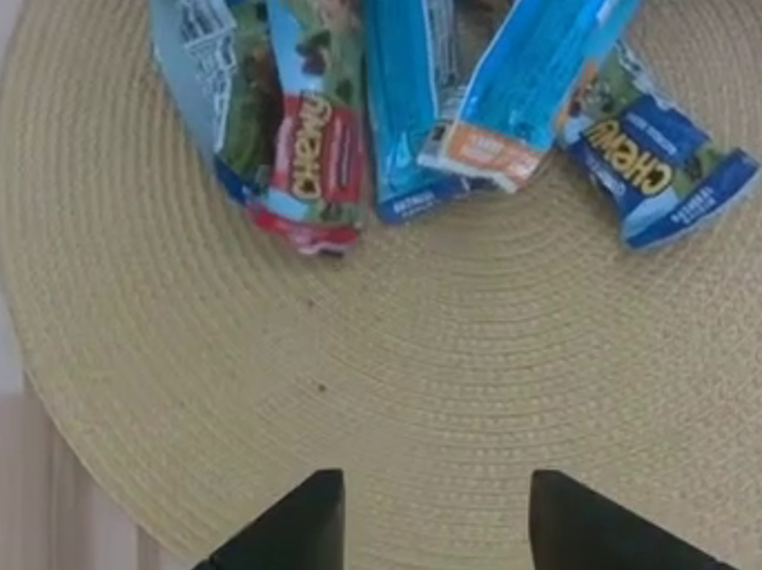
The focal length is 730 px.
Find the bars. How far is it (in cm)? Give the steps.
Position in the image: (513, 92)
Opposite edges: (490, 39), (576, 91)
Size in pixels = sqrt((576 - 490)^2 + (91 - 39)^2) = 100 px
Physical size: about 3.0 cm
Depth = focal length * physical size / size in pixels = 730 * 3.0 / 100 = 21.9 cm
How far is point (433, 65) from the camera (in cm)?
23.4
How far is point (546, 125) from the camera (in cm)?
21.1
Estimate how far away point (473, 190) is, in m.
0.253
